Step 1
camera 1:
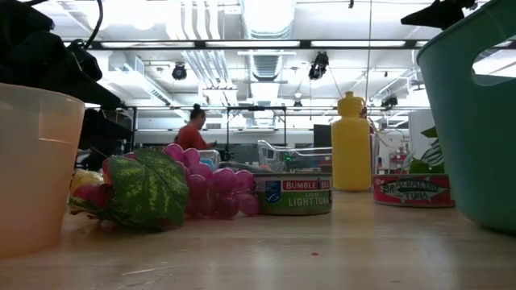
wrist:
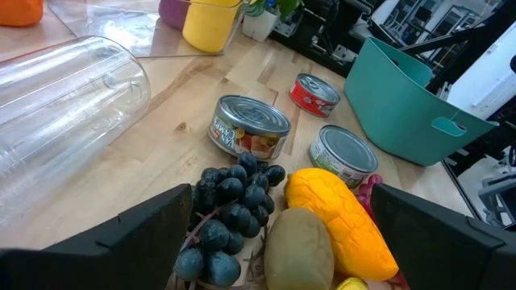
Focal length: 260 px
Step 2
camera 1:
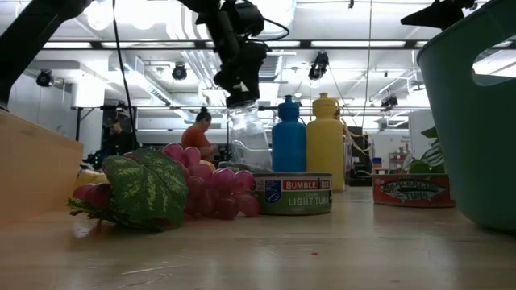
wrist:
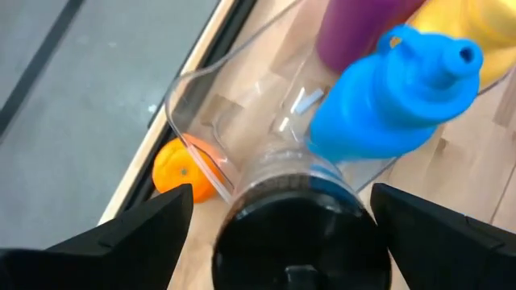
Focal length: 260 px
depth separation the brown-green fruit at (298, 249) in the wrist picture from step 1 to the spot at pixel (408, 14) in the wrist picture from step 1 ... 355.8 centimeters
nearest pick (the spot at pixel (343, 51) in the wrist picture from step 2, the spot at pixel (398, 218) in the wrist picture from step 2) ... the spot at pixel (398, 218) in the wrist picture from step 2
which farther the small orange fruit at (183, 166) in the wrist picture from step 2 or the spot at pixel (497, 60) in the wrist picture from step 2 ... the small orange fruit at (183, 166) in the wrist picture from step 2
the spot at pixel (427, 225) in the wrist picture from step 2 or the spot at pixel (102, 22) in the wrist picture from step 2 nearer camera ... the spot at pixel (427, 225) in the wrist picture from step 2
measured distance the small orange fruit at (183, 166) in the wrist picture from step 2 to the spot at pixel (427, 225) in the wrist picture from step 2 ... 22.0 centimeters
